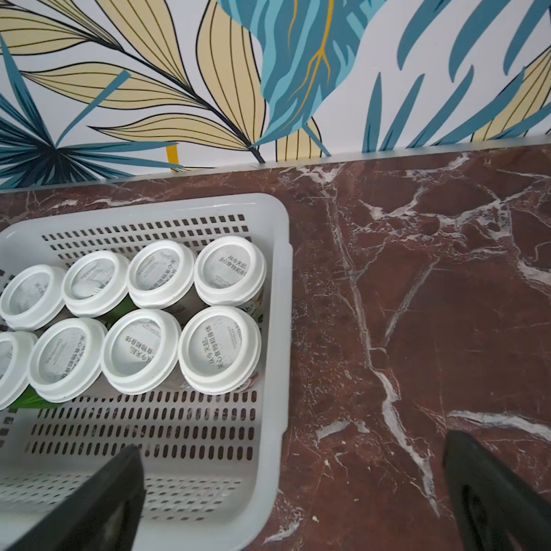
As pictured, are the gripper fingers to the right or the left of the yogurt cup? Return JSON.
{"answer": "right"}
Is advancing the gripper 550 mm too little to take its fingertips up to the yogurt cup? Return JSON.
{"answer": false}
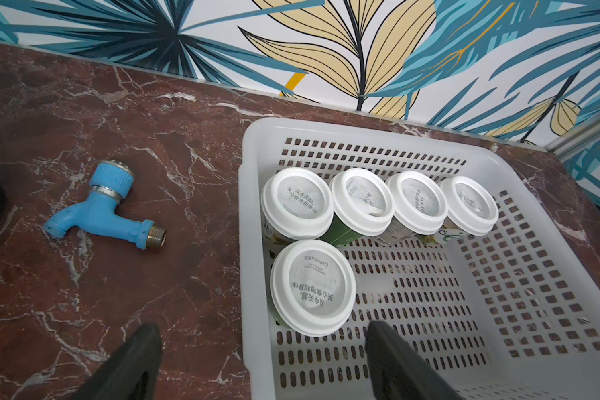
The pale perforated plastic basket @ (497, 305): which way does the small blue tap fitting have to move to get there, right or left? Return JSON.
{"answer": "right"}
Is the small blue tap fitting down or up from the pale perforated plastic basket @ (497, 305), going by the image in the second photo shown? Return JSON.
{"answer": "up"}
